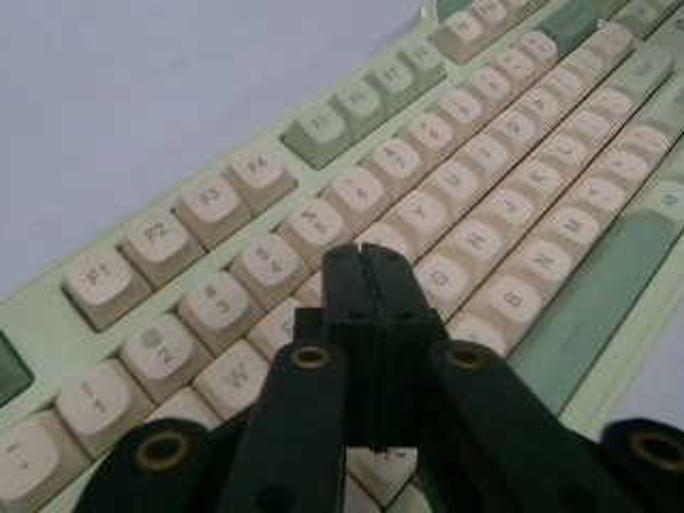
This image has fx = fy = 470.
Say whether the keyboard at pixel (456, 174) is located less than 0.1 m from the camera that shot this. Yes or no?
No

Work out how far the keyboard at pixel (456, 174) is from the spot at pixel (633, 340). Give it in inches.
Somewhere around 2.9 in.

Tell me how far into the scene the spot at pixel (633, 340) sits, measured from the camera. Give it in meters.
The spot at pixel (633, 340) sits about 0.142 m away.

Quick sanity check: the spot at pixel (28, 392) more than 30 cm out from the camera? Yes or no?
No

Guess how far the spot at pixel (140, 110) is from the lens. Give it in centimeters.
Estimated at 20.9 cm.

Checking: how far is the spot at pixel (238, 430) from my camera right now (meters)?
Roughly 0.064 m from the viewpoint.

